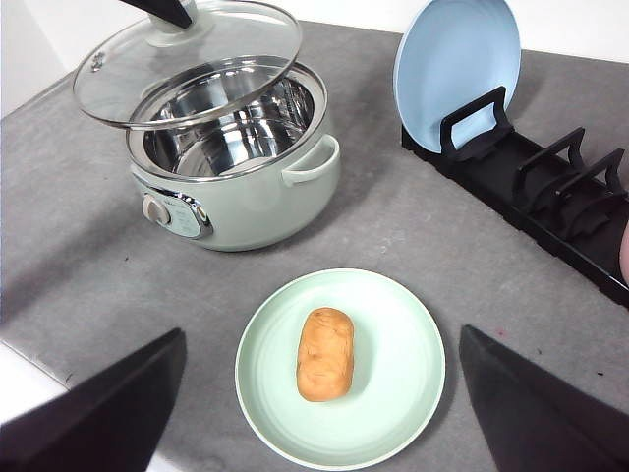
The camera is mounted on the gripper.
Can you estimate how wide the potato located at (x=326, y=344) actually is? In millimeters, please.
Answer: It's about 49 millimeters across.
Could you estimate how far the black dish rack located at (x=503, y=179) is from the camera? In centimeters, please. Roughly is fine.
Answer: About 56 centimeters.
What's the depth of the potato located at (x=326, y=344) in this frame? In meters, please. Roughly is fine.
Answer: Looks like 0.40 meters.
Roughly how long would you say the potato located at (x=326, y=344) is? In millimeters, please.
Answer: About 84 millimeters.
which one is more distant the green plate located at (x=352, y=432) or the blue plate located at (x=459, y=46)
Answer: That's the blue plate.
